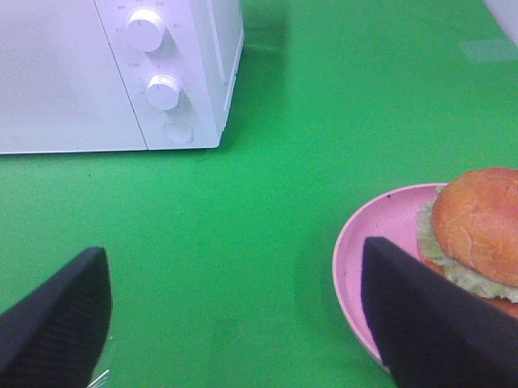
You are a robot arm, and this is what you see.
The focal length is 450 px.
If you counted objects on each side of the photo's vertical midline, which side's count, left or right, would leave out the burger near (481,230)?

Left.

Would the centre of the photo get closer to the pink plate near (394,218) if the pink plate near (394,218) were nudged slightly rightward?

No.

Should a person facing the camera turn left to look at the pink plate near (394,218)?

Yes.

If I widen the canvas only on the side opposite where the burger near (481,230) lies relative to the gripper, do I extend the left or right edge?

Left.

